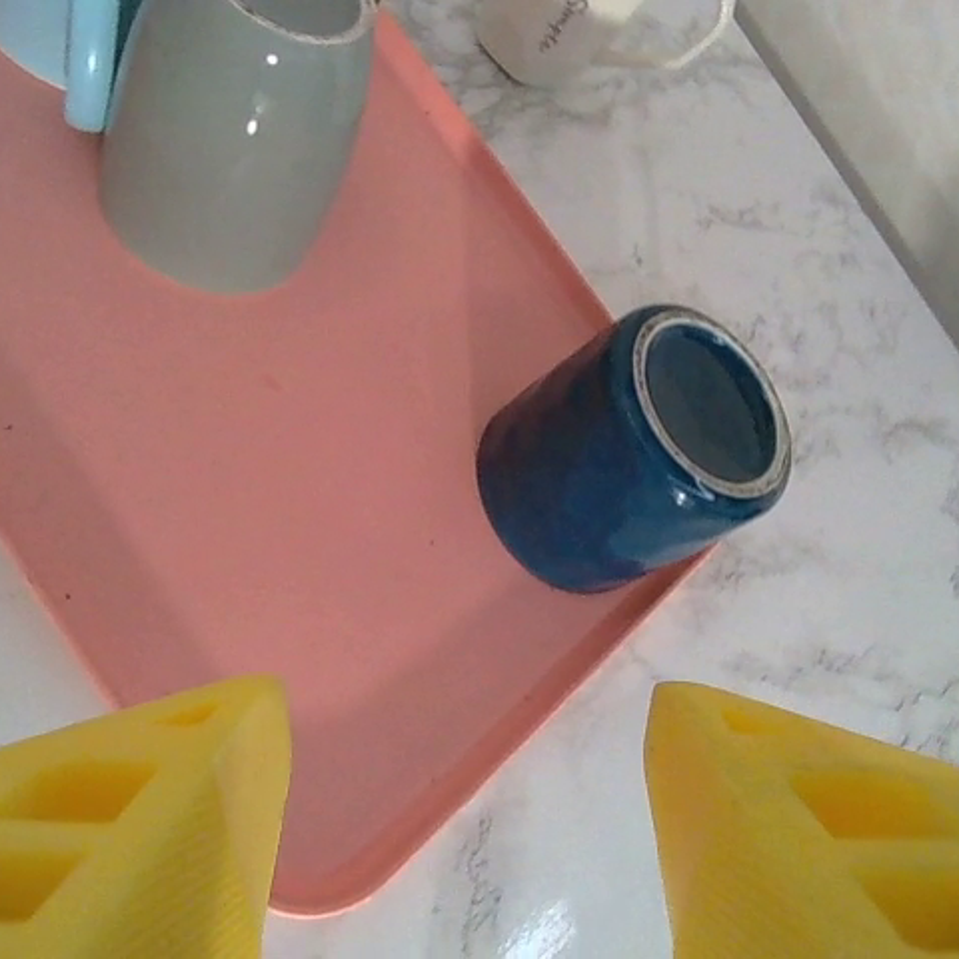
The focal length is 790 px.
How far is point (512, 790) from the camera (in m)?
0.272
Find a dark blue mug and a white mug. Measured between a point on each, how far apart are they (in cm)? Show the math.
Dark blue mug: pixel (646, 448), depth: about 24.3 cm
White mug: pixel (542, 40), depth: about 39.9 cm
Difference in the image plane: about 21.6 cm
Depth difference = 39.9 - 24.3 = 15.6 cm
Total distance = sqrt(difference in the image plane^2 + depth difference^2) = sqrt(21.6^2 + 15.6^2) = 26.6 cm
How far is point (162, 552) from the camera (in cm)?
24.4
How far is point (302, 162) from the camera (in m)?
0.245
